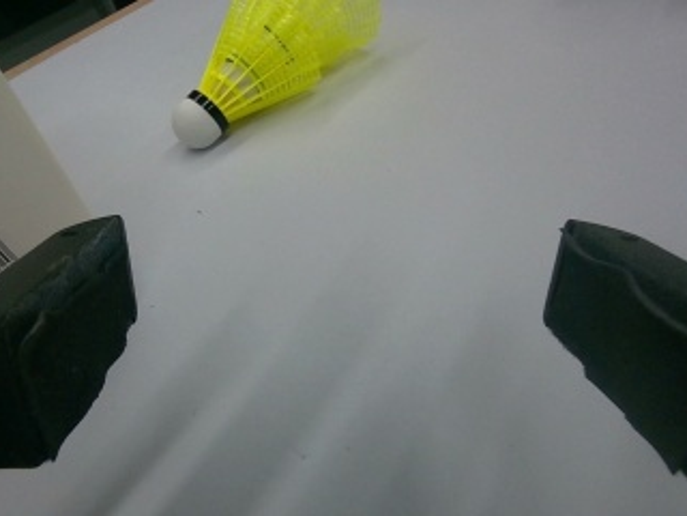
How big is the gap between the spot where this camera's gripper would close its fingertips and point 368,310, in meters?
0.06

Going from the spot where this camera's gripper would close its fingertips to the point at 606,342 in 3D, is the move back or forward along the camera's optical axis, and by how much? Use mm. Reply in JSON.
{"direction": "back", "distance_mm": 33}

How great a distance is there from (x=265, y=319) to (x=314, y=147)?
4.26 inches

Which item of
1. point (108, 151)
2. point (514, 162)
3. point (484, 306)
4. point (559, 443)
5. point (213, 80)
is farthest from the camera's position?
point (108, 151)

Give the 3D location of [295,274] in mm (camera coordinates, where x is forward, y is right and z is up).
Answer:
(182, -19, -6)

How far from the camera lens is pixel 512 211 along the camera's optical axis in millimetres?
190

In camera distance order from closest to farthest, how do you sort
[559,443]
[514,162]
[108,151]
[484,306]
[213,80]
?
1. [559,443]
2. [484,306]
3. [514,162]
4. [213,80]
5. [108,151]

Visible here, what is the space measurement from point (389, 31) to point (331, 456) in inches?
11.49

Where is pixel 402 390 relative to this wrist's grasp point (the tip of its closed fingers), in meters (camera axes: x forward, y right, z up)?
(0.031, 0.017, -0.038)

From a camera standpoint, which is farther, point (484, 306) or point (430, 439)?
point (484, 306)

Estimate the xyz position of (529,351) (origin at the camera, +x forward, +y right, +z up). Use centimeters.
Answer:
(14.7, 5.7, -2.9)

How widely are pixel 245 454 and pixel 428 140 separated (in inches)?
6.48

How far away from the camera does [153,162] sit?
0.831ft

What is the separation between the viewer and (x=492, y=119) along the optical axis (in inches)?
9.29

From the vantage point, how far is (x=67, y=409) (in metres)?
0.07

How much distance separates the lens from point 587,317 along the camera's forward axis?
83mm

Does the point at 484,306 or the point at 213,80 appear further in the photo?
the point at 213,80

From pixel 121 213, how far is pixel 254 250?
8.2cm

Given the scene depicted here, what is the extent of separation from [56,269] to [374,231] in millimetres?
134

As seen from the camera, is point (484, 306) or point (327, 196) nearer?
point (484, 306)

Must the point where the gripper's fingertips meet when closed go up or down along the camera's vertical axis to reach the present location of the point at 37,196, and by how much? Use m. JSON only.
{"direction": "up", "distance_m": 0.021}

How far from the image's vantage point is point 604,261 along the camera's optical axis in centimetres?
7.9

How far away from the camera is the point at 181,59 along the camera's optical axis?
1.152 ft

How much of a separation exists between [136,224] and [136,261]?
0.03 m

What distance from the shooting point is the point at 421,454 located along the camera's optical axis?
130 mm

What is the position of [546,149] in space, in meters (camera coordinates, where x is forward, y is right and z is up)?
(0.214, 0.089, 0.048)

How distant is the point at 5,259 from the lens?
0.422 feet
